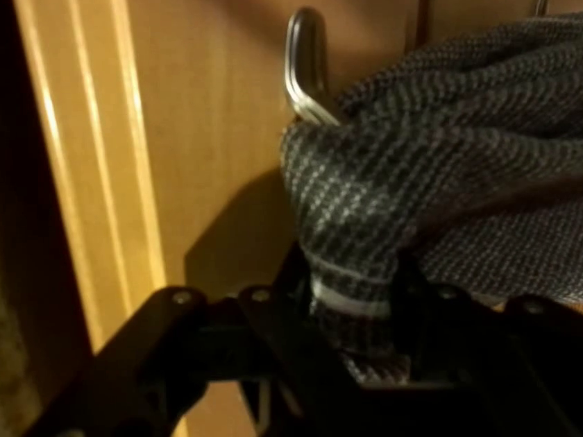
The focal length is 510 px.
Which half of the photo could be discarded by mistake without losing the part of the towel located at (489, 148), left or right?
left
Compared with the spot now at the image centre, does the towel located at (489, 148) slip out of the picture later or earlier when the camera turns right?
later
